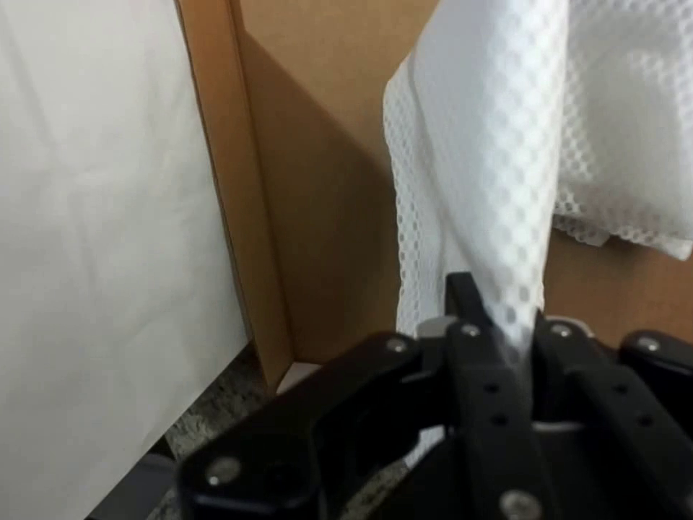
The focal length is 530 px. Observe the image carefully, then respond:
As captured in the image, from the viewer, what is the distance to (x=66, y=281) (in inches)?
9.68

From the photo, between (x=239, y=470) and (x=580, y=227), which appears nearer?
(x=239, y=470)

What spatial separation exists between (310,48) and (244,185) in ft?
0.318

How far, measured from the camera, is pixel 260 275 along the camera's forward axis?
374 mm

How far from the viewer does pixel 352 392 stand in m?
0.104

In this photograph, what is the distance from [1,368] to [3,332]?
0.57 inches

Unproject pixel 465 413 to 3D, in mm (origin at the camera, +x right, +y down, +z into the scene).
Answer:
(21, 26, 89)

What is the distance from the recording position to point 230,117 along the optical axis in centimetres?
34.0

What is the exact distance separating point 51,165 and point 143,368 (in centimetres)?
11.5

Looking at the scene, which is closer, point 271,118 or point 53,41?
point 53,41

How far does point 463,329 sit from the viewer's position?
127mm

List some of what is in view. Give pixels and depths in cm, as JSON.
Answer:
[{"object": "cloth", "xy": [498, 165], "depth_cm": 13.5}]

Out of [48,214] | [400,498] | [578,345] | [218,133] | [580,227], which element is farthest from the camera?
[218,133]

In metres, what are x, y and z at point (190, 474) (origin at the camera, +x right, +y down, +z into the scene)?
(-0.024, 0.033, 0.085)

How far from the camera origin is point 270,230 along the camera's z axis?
0.378m

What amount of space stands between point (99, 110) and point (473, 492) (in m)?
0.255

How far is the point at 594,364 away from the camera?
10.5 cm

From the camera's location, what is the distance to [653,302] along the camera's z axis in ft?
0.989
